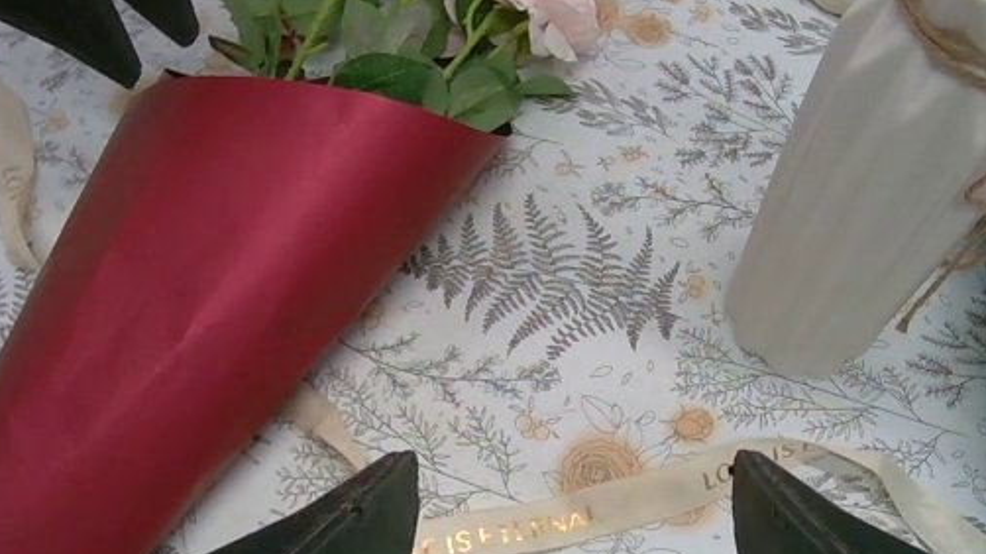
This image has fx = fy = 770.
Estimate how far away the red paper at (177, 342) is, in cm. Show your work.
Actual span ≈ 12.4 cm
Endpoints: (60, 241), (268, 420)
Span in the image = √((268 − 60)² + (420 − 241)²) = 274 px
Depth = focal length × actual span / span in the image = 770 × 12.4 / 274 = 34.8 cm
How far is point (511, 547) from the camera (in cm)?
36.9
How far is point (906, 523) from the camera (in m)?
0.380
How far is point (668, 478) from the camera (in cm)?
38.6
